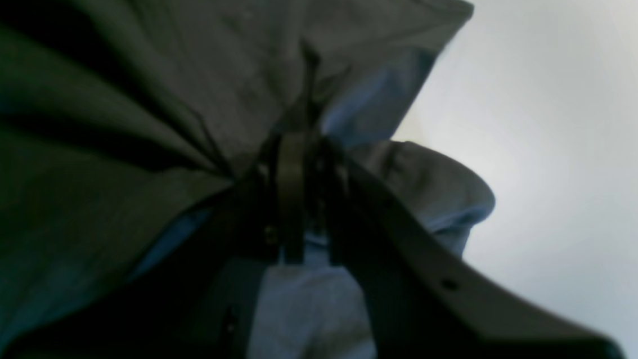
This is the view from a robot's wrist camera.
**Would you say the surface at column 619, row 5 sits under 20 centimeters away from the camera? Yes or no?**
no

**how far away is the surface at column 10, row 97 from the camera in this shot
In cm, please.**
approximately 8.6 centimeters

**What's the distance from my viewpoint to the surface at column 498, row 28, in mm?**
approximately 215 millimeters

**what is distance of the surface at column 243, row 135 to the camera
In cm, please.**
approximately 11.7 centimeters

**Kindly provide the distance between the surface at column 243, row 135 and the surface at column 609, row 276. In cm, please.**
approximately 32.2 centimeters

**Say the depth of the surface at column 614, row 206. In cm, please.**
approximately 27.3 centimeters

